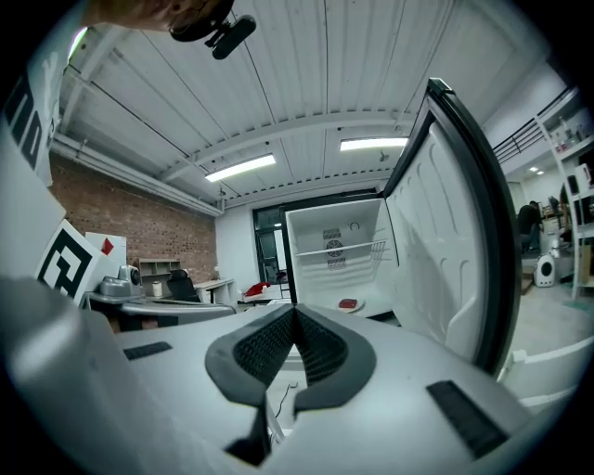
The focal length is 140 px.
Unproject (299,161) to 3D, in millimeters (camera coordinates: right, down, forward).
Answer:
(80, -1466, 2619)

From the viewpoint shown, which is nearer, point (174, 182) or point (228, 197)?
point (174, 182)

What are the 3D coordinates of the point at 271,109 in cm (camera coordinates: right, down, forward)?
(-30.2, -158.4, 140.6)

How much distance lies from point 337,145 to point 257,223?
2797 millimetres

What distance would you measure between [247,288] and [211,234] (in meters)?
1.804

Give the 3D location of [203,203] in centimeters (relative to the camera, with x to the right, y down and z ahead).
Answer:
(-219.7, -74.5, 296.0)

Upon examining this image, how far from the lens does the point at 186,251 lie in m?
2.580

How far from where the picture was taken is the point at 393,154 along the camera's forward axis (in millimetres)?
2450

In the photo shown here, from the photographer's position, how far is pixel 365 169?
10.166 feet

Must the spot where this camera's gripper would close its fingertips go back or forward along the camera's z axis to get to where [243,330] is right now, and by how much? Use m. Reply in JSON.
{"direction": "back", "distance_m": 0.041}

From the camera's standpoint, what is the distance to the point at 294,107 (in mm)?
1405

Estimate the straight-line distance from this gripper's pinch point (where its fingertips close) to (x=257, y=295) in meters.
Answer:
2.926

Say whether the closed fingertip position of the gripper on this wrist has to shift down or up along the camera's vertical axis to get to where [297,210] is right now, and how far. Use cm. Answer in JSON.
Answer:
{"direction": "up", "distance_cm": 14.1}

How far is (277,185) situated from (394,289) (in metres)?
3.503

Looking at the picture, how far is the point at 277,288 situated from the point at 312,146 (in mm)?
3065

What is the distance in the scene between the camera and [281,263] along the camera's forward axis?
3098 mm

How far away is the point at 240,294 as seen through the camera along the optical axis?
103.97 inches

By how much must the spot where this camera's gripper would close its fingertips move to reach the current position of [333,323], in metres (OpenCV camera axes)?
(0.031, 0.002, -0.031)

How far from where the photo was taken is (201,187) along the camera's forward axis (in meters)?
2.780

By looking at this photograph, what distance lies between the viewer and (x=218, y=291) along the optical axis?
2887 millimetres

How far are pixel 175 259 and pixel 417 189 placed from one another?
3.379 m

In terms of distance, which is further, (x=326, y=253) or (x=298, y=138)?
(x=298, y=138)

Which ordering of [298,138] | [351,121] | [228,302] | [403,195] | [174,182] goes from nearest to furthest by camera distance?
[403,195] → [351,121] → [298,138] → [174,182] → [228,302]

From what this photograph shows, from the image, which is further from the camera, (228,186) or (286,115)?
(228,186)

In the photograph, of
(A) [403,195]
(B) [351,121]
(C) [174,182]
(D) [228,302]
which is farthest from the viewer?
(D) [228,302]

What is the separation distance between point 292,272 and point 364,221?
43.5 centimetres

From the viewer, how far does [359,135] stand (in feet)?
6.475
